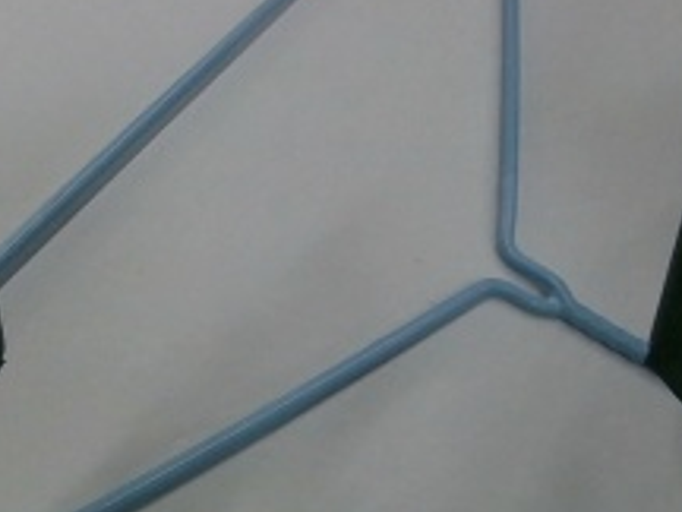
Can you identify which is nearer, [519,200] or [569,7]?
[519,200]

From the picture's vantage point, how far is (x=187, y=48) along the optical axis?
20.2 cm

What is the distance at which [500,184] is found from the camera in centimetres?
20.1

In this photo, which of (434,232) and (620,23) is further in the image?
(620,23)

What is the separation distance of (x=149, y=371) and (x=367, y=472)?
0.054 metres

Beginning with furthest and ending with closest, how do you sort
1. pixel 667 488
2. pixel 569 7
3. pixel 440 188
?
pixel 569 7 → pixel 440 188 → pixel 667 488

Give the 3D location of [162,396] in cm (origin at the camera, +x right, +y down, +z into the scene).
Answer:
(-4.0, 3.1, 14.9)

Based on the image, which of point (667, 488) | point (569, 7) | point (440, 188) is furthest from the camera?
point (569, 7)

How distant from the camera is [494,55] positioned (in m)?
0.227

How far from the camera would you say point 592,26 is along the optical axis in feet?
0.801

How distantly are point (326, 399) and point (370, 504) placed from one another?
0.025 meters

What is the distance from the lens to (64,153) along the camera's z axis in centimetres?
17.5

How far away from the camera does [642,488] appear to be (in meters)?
0.164

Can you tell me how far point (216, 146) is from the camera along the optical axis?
0.612 feet

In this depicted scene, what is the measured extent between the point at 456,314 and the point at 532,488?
4.5 centimetres

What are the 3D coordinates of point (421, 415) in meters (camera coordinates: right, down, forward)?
(0.018, 0.037, 0.161)

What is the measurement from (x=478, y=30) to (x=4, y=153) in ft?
0.497

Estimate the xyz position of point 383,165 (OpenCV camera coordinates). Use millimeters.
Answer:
(11, -25, 195)

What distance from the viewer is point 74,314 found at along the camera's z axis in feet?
0.507

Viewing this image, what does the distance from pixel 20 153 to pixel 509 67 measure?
0.149 metres

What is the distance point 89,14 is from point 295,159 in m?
0.077

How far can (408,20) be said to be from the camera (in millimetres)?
227

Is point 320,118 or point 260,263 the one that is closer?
point 260,263
